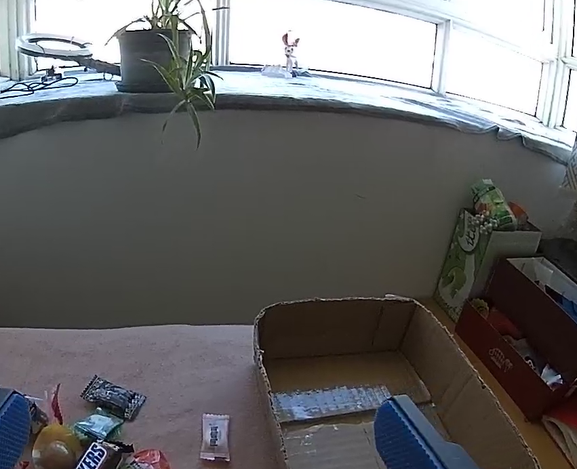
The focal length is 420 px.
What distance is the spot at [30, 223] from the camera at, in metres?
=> The depth is 0.683 metres.
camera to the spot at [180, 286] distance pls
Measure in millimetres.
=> Approximately 824 millimetres.
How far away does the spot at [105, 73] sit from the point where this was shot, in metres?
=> Looks like 0.987 metres.
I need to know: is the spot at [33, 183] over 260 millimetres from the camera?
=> Yep
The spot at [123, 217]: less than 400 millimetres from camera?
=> Nope
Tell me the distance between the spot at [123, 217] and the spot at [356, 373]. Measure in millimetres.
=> Roughly 538 millimetres.
